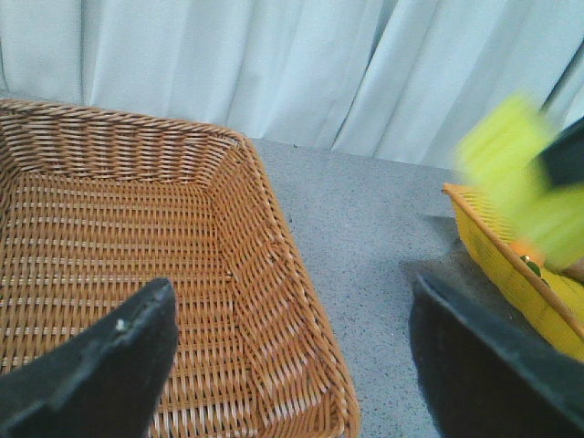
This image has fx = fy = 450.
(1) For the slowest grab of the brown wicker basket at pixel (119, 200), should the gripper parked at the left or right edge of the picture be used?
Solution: right
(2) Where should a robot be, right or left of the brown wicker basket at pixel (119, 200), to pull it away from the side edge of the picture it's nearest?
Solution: right
